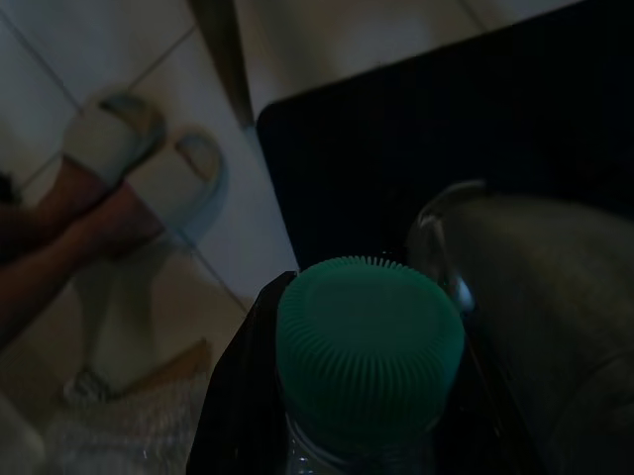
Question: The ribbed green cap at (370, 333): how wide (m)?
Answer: The ribbed green cap at (370, 333) measures 0.030 m across.

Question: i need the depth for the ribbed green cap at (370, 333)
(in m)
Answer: Along the camera's viewing axis, the ribbed green cap at (370, 333) is 0.064 m out.

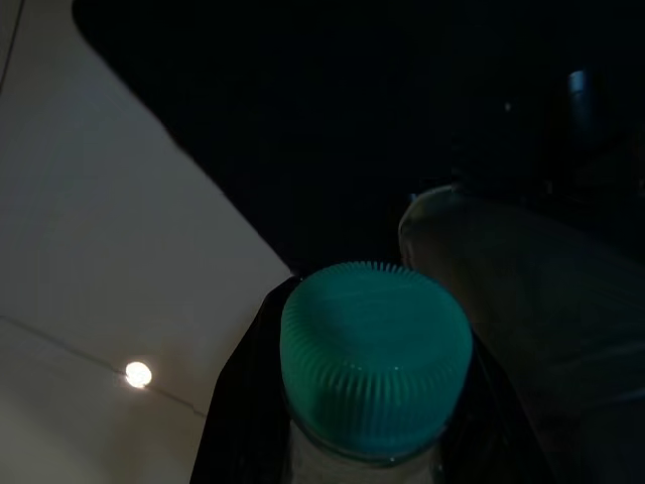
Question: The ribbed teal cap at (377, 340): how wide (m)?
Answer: The ribbed teal cap at (377, 340) measures 0.030 m across.

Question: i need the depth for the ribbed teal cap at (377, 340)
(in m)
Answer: Along the camera's viewing axis, the ribbed teal cap at (377, 340) is 0.063 m out.

